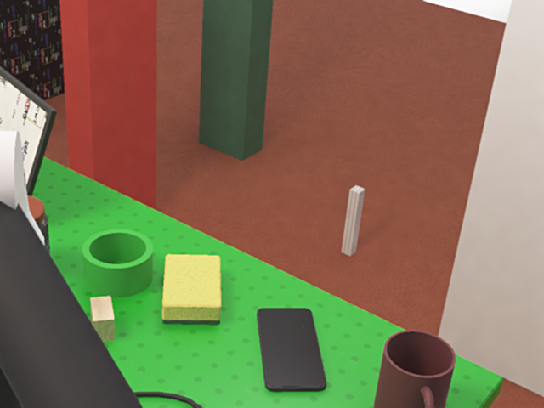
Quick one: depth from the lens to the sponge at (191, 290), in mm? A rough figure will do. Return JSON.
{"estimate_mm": 1127}

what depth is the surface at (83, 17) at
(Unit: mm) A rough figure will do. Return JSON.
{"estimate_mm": 2474}

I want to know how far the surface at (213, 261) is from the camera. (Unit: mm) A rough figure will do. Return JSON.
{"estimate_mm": 1186}

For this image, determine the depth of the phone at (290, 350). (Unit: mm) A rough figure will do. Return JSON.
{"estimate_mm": 1075}

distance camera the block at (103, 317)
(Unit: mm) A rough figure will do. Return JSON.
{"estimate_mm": 1063}

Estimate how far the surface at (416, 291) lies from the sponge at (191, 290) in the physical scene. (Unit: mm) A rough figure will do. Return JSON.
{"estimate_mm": 1783}

